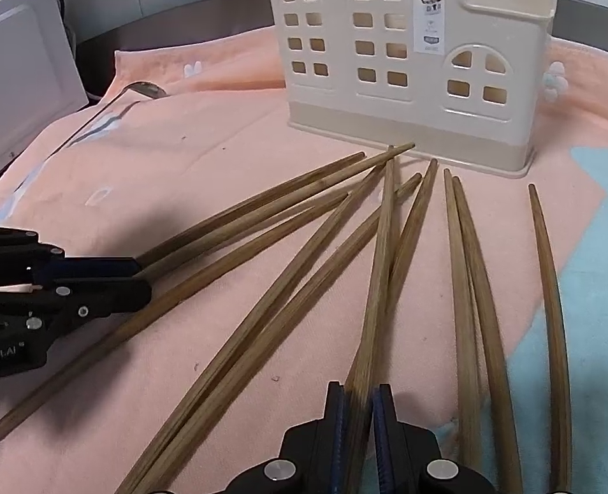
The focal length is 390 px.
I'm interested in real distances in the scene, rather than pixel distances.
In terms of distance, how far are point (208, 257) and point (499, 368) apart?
153 millimetres

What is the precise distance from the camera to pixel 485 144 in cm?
22.2

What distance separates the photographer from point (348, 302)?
0.549ft

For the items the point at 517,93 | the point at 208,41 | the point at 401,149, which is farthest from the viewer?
the point at 208,41

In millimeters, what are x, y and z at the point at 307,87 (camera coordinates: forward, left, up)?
(282, 0, 122)

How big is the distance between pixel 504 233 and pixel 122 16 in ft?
2.050

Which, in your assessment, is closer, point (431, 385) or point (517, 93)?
point (431, 385)

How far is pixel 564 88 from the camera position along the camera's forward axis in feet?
0.919

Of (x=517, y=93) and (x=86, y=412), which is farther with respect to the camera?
(x=517, y=93)

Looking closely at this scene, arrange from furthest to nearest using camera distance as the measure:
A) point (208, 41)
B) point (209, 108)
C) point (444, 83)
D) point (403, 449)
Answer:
point (208, 41), point (209, 108), point (444, 83), point (403, 449)

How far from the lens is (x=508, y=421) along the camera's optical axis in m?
0.111

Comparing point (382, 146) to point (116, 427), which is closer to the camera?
point (116, 427)

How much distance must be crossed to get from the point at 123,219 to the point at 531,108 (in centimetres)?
27.2

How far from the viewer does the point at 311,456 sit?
0.079 meters

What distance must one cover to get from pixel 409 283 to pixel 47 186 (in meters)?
0.356

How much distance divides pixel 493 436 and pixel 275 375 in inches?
3.34

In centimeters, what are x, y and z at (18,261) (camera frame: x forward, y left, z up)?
(16.4, 14.9, -0.1)

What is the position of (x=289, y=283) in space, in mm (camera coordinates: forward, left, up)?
(179, 7, -17)

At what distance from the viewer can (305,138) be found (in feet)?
0.972

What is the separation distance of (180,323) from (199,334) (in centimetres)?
1.4

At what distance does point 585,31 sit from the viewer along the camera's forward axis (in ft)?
0.793

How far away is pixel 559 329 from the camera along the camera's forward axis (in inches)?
5.27

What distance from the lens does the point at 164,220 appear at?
242 mm
